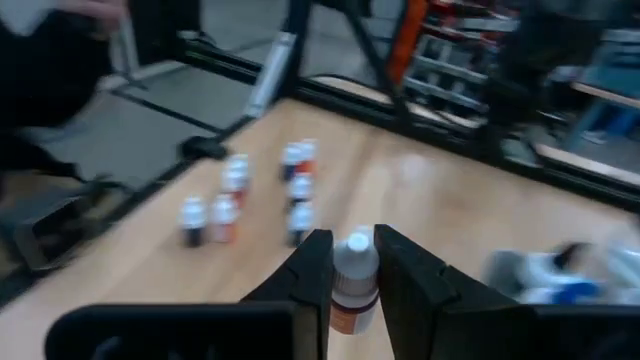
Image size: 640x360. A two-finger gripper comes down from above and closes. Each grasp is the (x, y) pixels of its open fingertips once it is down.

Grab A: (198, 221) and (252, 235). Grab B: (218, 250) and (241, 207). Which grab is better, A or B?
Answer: B

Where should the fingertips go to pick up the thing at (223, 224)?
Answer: [[211, 220], [243, 227]]

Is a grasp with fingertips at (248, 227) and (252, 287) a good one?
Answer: No

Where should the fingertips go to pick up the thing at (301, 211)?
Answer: [[277, 228], [318, 237]]

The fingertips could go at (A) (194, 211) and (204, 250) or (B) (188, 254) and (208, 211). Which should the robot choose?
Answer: A

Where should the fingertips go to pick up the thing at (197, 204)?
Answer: [[177, 229], [212, 232]]

